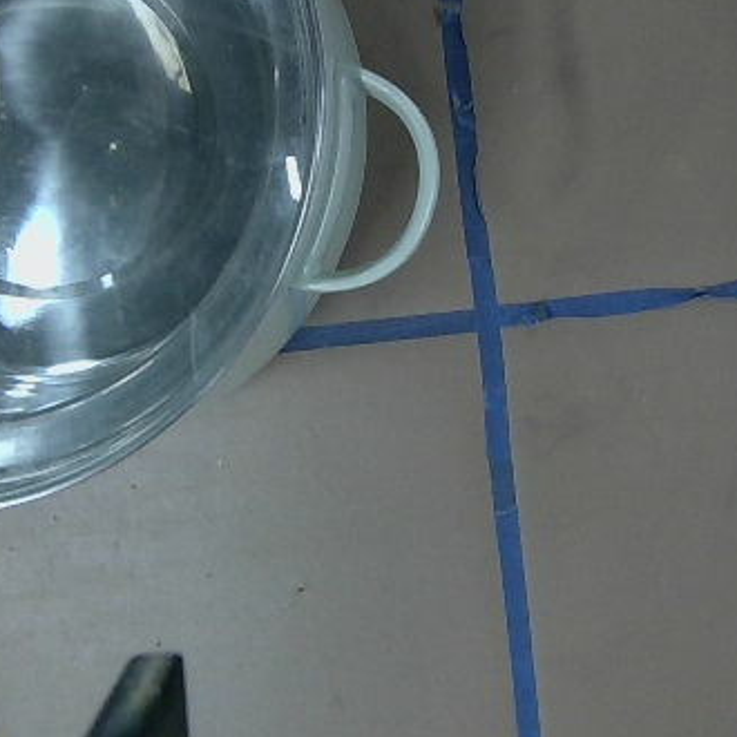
[INFO] sideways and up-down TCP shift to the lid: left 11.8 cm / up 12.7 cm
[INFO] gripper approach distance the lid: 20.7 cm
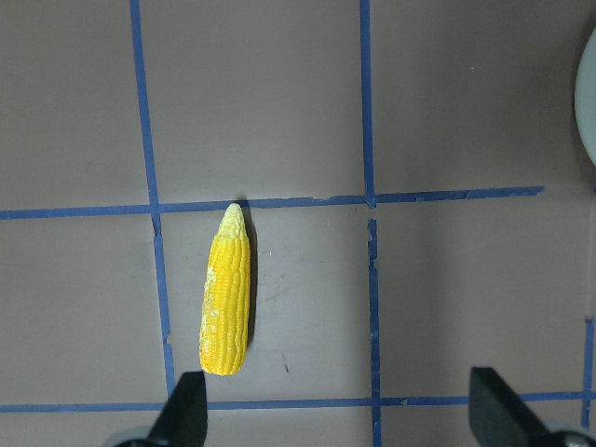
[INFO] gripper approach distance the corn: 27.8 cm
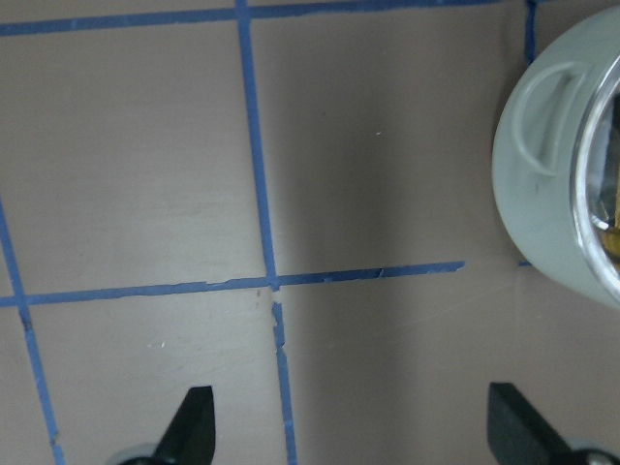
[INFO] gripper approach distance the lid: 14.5 cm
